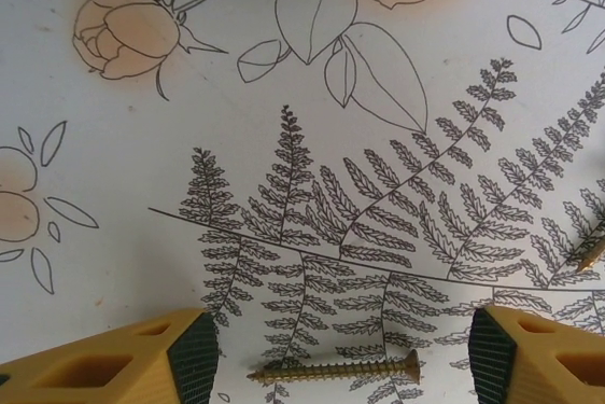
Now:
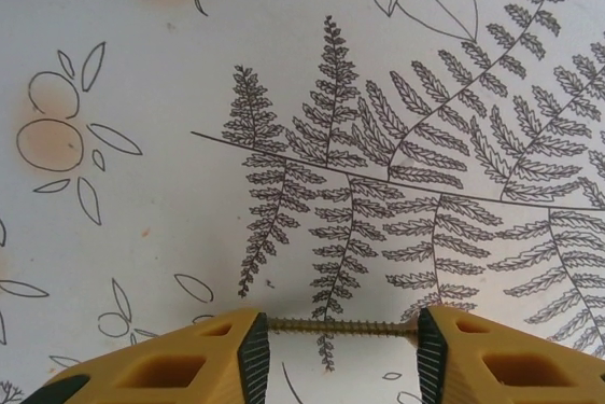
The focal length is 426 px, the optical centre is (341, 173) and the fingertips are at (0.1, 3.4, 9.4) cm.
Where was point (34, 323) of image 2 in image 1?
out of view
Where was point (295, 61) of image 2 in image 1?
[252, 146]
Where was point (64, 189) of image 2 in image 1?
[17, 258]
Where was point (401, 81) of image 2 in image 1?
[353, 167]
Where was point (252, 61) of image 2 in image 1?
[210, 144]
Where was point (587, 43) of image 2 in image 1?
[529, 138]
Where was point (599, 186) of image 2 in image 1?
[540, 268]
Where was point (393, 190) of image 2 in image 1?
[344, 267]
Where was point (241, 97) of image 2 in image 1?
[199, 177]
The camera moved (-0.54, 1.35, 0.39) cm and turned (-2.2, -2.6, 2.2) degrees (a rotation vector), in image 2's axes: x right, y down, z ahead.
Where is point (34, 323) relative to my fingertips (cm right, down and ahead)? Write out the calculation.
In image 1: out of view, so can't triangulate
Depth by eye ≈ 9.4 cm
Right of the camera = (x - centre x) * depth / focal length = (34 - 341) * 9.4 / 426 = -6.8 cm
Down from the camera = (y - centre y) * depth / focal length = (323 - 173) * 9.4 / 426 = 3.3 cm
Offset = (right, down, depth) - fingertips = (-6.8, 3.3, 9.4) - (0.1, 3.4, 9.4) = (-6.9, -0.1, 0.0) cm
Is that point where the fingertips would close? no
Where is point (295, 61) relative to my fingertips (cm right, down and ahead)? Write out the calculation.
In image 1: (252, 146)
Lens distortion: small
Without the rotation = (252, 146) rotated by (2.2, 2.6, -2.2) degrees = (270, 133)
Disparity in y = 133 - 61 = 72 px
Pixels from centre = 133 - 173 = -40 px
Depth = (focal length * move down - pixels from centre * move ahead) / disparity = (426 * 1.35 - (-40) * 0.39) / 72 = (575.1 - (-15.6)) / 72 = 590.7 / 72 = 8.2 cm
Right of the camera = (x - centre x) * depth / focal length = (295 - 341) * 8.2 / 426 = -0.9 cm
Down from the camera = (y - centre y) * depth / focal length = (61 - 173) * 8.2 / 426 = -2.2 cm
Offset = (right, down, depth) - fingertips = (-0.9, -2.2, 8.2) - (0.1, 3.4, 9.4) = (-1.0, -5.6, -1.2) cm
Is that point where the fingertips would close? no
